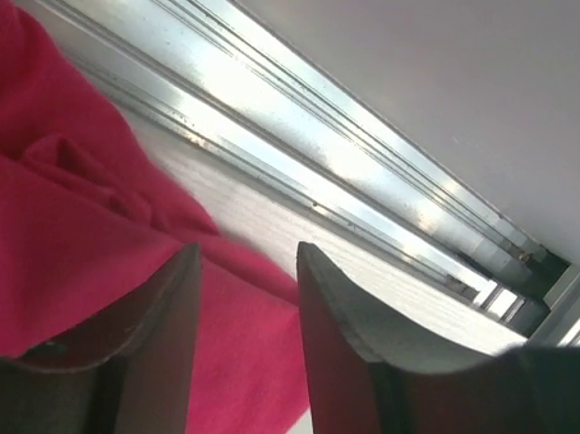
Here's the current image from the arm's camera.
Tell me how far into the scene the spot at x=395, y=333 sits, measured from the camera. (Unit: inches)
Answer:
3.3 in.
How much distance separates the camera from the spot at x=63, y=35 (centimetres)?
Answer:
15.6 cm.
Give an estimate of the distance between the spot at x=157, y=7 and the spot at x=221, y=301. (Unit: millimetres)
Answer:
118 mm.
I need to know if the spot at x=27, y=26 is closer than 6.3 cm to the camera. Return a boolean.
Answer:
False
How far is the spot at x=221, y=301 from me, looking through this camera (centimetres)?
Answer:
17.2 cm.
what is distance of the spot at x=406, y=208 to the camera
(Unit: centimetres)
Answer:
30.3 cm.
